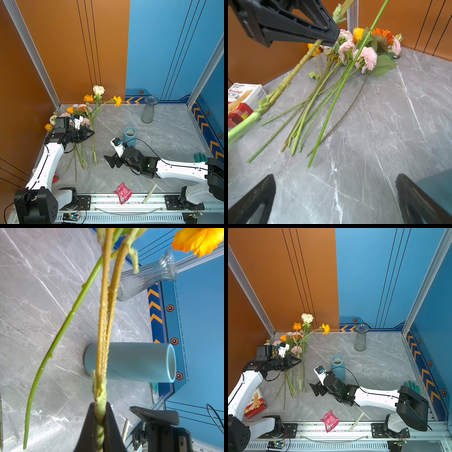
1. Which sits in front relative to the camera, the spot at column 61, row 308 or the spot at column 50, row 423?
The spot at column 50, row 423.
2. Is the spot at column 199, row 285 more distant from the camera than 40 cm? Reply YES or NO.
YES.
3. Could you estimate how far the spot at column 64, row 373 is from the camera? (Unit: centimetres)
Around 30.4 cm.
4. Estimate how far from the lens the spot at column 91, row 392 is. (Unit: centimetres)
Around 36.8 cm.
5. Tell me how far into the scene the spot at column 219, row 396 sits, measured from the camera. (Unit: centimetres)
Around 70.3 cm.
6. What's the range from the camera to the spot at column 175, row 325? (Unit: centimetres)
Around 81.8 cm.
